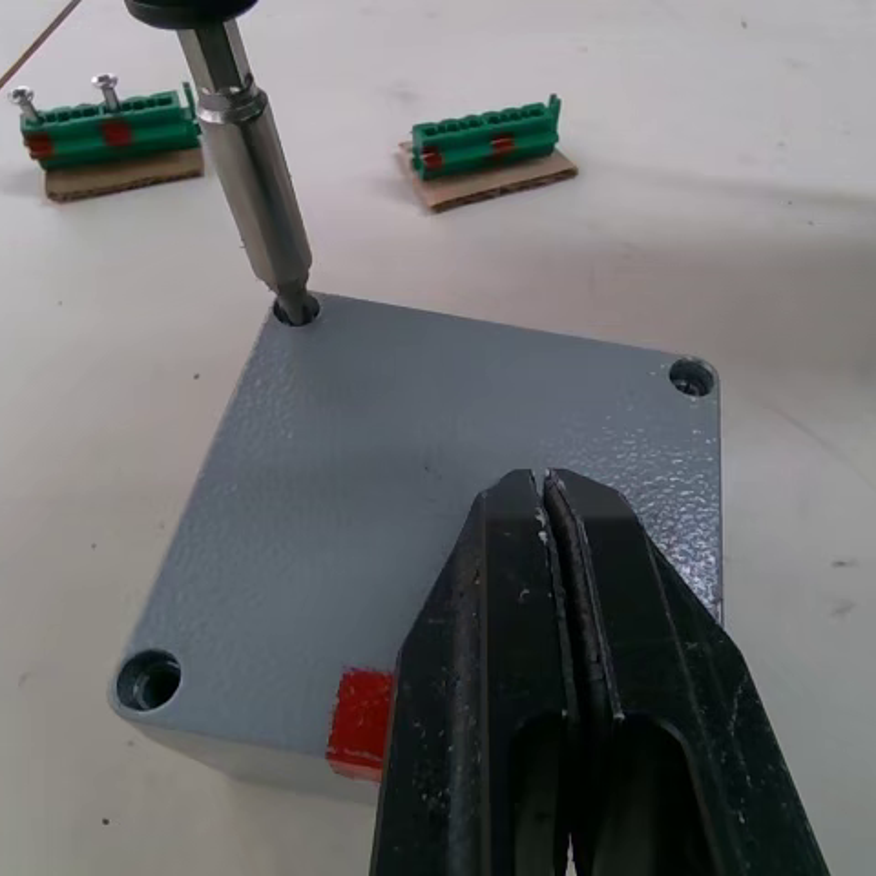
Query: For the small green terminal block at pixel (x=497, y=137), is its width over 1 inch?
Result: No
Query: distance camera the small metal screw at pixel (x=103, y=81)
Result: Approx. 7.7 inches
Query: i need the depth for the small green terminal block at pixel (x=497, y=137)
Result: Approx. 8.6 inches
